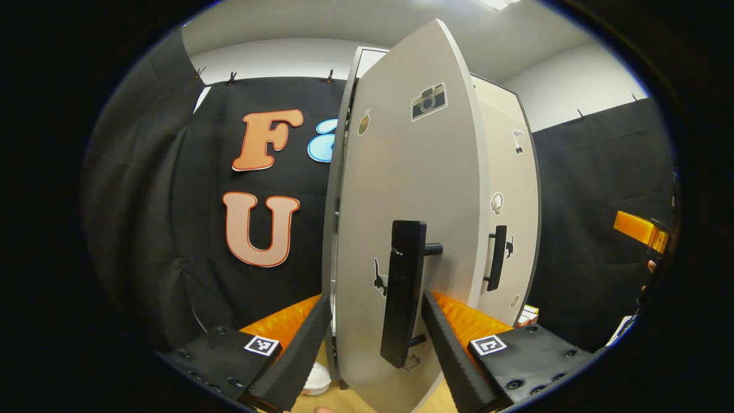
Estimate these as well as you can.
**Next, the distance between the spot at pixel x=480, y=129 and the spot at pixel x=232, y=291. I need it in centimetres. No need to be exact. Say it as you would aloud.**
Ninety-six centimetres.

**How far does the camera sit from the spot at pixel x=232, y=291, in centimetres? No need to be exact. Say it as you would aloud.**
Sixty-three centimetres.

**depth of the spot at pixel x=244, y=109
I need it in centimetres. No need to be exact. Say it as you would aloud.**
Sixty-seven centimetres.

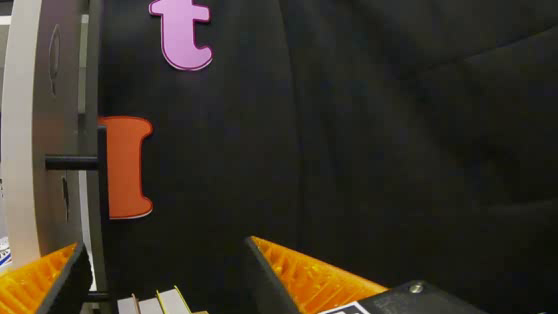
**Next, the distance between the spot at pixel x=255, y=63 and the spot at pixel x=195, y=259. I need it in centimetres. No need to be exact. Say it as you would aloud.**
Sixty-eight centimetres.

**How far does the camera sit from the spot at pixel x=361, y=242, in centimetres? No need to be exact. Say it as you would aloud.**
Eighty-five centimetres.

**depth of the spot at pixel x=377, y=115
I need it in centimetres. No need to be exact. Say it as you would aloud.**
Eighty-three centimetres.

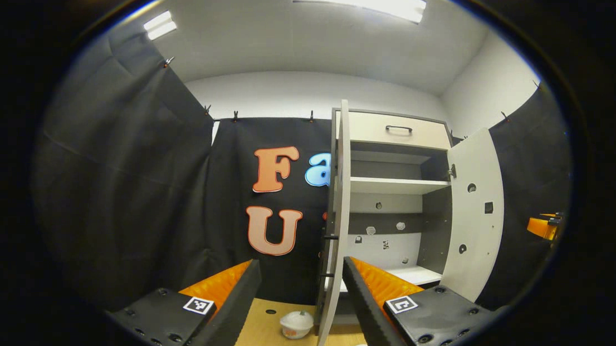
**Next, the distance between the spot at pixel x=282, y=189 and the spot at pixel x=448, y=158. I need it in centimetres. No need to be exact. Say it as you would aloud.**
Eighty-eight centimetres.

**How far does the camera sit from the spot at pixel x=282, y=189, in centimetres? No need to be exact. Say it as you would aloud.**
One hundred one centimetres.

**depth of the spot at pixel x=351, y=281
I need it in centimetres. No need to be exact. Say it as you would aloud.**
Twelve centimetres.

